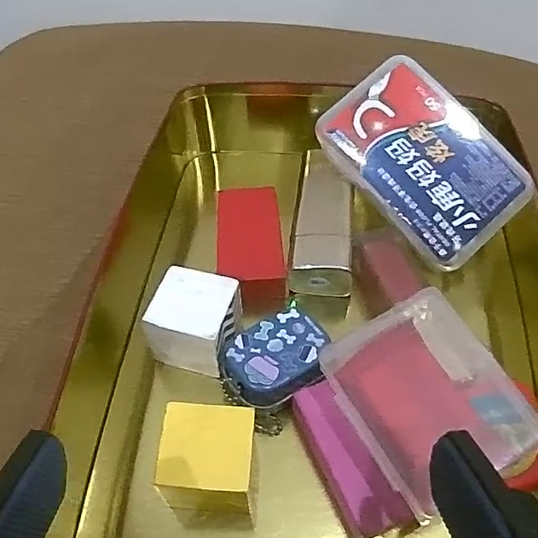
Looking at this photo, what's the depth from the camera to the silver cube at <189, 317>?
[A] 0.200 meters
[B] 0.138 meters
[A] 0.200 meters
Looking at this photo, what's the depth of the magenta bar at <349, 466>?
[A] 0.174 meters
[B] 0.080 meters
[A] 0.174 meters
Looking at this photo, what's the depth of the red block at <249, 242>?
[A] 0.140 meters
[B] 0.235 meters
[B] 0.235 meters
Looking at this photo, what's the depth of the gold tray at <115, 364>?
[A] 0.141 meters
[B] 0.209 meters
[B] 0.209 meters
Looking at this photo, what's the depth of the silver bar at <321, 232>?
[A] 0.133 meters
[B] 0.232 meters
[B] 0.232 meters
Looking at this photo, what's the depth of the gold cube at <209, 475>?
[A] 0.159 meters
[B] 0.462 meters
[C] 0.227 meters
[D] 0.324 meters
[A] 0.159 meters
